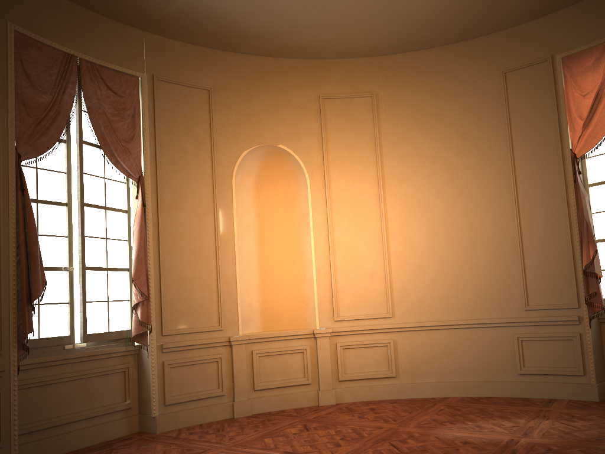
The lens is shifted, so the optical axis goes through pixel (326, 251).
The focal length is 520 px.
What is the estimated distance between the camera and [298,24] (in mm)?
5776

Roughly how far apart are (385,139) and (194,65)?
2.44m

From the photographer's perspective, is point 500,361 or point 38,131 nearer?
point 38,131

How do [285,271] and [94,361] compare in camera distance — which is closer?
[94,361]

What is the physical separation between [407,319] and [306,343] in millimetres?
1244

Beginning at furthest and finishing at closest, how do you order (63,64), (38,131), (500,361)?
(500,361)
(63,64)
(38,131)

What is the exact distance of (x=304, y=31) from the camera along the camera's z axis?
5.94 m

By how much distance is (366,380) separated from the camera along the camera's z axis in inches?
248

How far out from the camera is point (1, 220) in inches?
166

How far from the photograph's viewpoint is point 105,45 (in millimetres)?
5339

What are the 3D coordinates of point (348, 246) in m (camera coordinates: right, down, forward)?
(0.27, -0.05, 6.43)

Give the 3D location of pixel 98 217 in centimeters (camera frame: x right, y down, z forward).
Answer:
(-228, -34, 523)

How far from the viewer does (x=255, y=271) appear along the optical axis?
6.56 metres

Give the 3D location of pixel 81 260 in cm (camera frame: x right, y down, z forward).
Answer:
(-232, 9, 497)

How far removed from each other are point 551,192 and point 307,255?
2.90 m

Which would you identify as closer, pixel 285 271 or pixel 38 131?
pixel 38 131

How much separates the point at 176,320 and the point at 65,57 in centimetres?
279

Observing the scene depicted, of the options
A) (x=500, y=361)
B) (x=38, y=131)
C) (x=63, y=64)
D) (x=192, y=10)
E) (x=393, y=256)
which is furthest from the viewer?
(x=393, y=256)

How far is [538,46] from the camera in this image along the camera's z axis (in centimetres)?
596

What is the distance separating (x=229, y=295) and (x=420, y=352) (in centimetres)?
237

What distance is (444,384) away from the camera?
6171 millimetres

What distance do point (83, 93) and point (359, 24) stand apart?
3014 mm

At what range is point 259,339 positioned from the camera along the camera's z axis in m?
6.03
